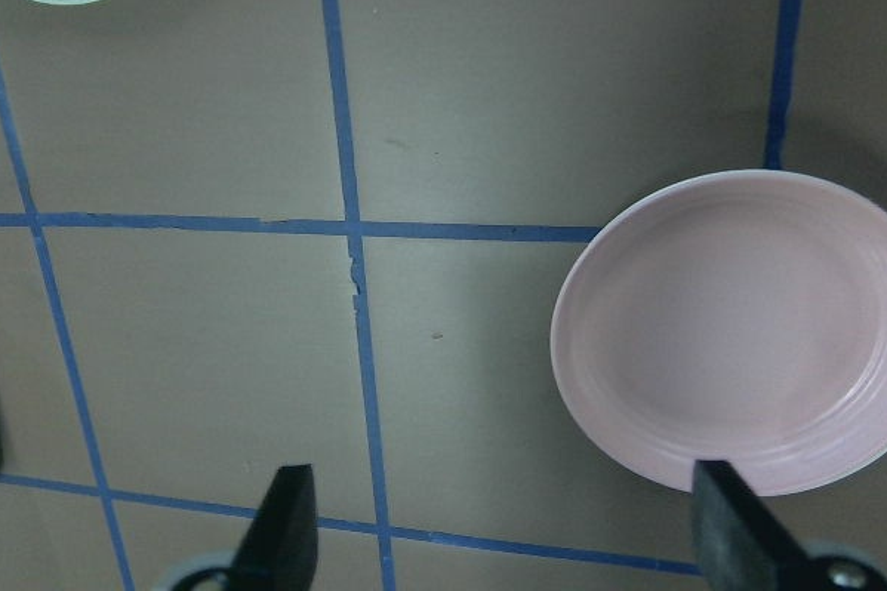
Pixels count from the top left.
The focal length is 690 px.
> Estimate the distance between the fingertips and the pale pink plate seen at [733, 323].
My estimate: 279 millimeters.
